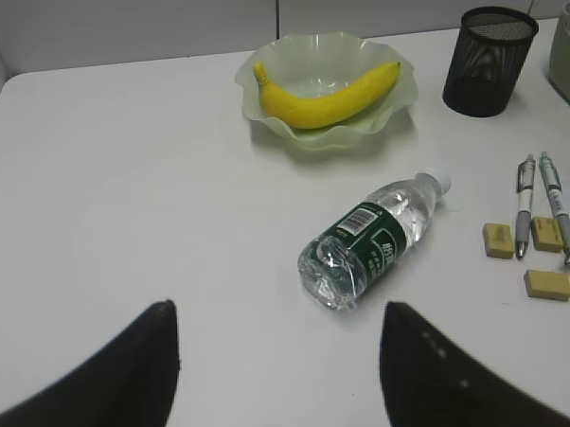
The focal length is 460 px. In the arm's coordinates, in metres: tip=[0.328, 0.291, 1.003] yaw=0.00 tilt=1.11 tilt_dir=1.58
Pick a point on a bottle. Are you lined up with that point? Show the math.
Bottle: at (371, 241)
Where the gripper would land if it went straight down: below the image
Error right in the image ≈ 0.078 m
Error up in the image ≈ 0.181 m
Image right, in the arm's axes = (cos(yaw), sin(yaw)) = (cos(0.00), sin(0.00)) = (1.000, 0.000)
Image up, in the arm's axes = (-sin(yaw), cos(yaw)) = (0.000, 1.000)
Move = error right * image right + error up * image up = 0.078 * (1.000, 0.000) + 0.181 * (0.000, 1.000) = (0.078, 0.181) m
Target = tip + move = (0.328, 0.291) + (0.078, 0.181) = (0.406, 0.472) m
Length of the move = sqrt(0.078^2 + 0.181^2) = 0.197 m
Lined up (within 0.02 m)? 0.197 >= 0.02, so no
